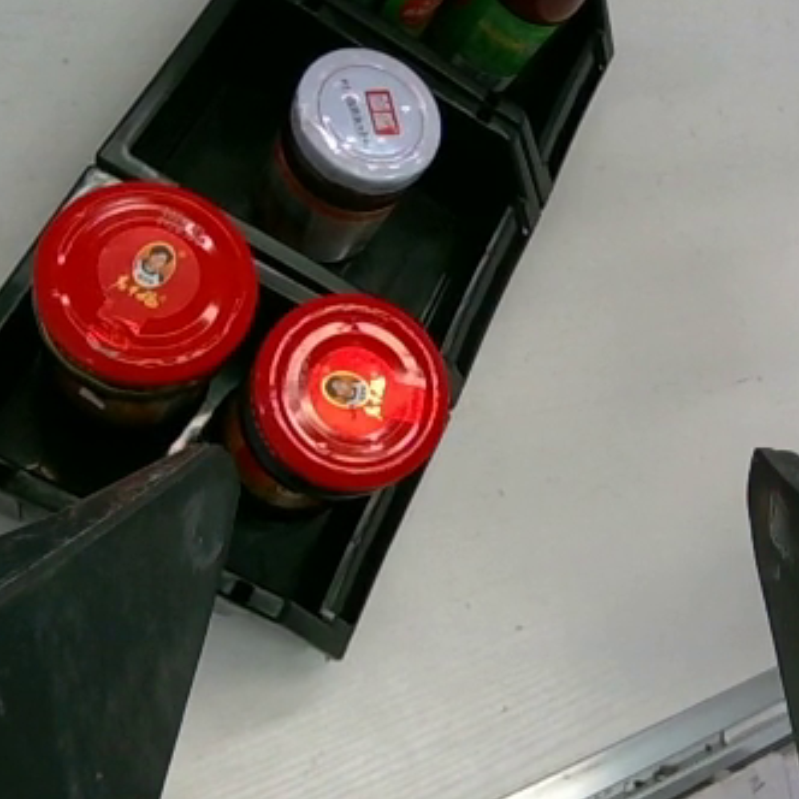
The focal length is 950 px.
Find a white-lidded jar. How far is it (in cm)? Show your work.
Pixel: (359, 135)
Edges: (286, 125), (411, 187)
Apparent size = √((411 − 286)² + (187 − 125)²) = 140 px
Actual size ≈ 5.5 cm
Distance = focal length × actual size / apparent size = 950 × 5.5 / 140 = 37.3 cm
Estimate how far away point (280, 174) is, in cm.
40.2
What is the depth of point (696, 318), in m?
0.56
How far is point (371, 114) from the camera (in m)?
0.38
